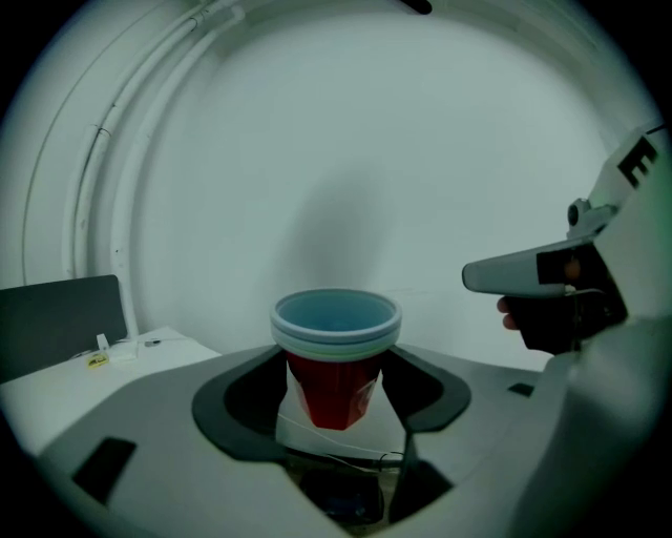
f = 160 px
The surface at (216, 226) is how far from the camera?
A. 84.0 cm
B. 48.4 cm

B

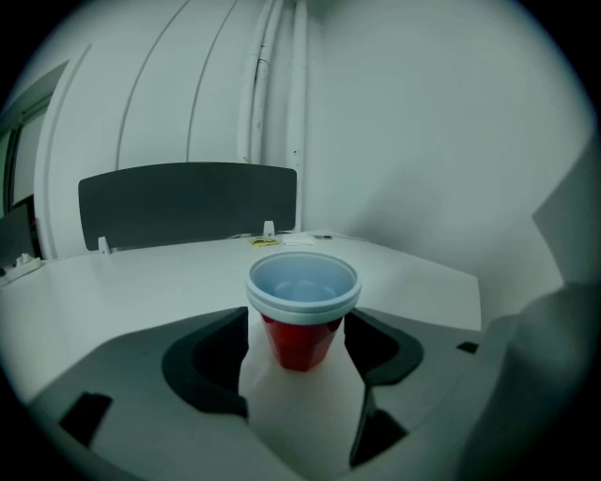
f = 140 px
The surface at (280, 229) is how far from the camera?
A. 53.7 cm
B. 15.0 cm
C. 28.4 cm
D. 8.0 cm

A

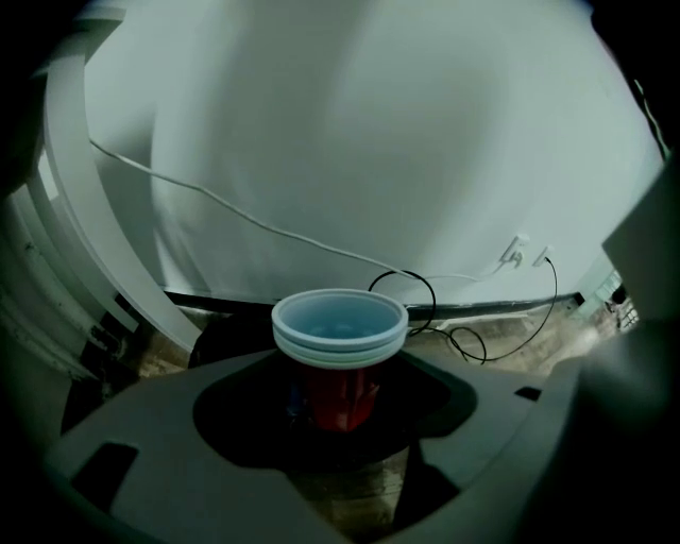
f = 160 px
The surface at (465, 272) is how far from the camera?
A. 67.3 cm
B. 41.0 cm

B

